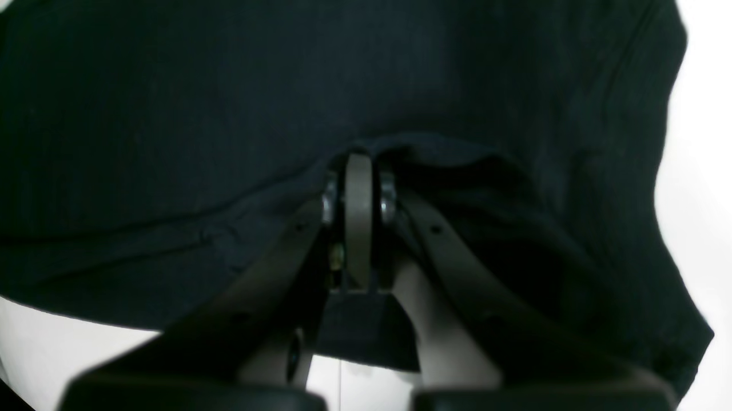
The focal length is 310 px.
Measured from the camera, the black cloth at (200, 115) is 230 millimetres away.
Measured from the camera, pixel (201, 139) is 231 millimetres away.
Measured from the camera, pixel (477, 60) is 167 millimetres away.
